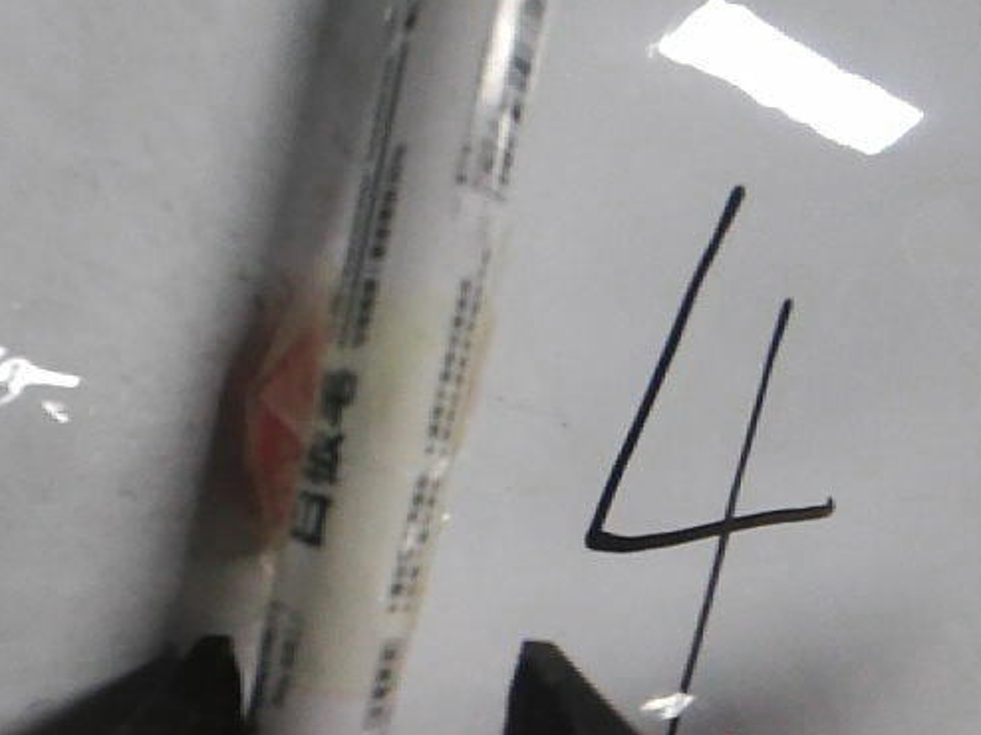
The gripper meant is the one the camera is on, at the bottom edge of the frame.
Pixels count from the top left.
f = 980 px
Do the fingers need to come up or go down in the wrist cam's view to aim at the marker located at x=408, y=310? Up.
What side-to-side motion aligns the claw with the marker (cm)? 0.4 centimeters to the right.
